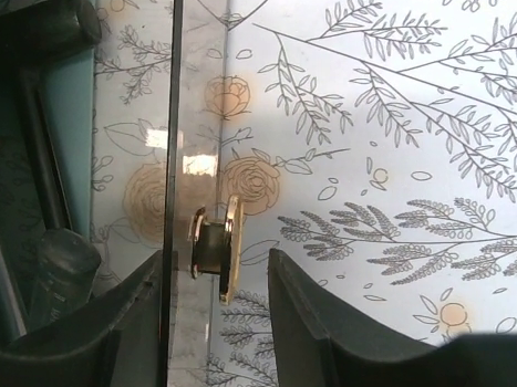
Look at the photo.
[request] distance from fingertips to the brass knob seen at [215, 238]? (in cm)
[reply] 0.8 centimetres
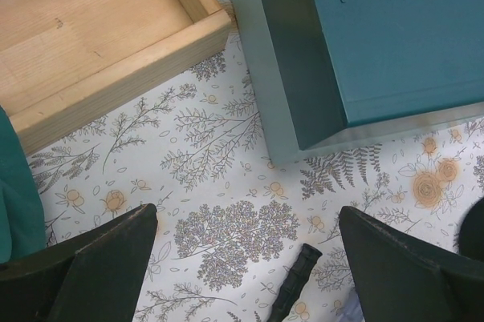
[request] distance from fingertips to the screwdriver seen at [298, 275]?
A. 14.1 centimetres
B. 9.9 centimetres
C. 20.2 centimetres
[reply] C. 20.2 centimetres
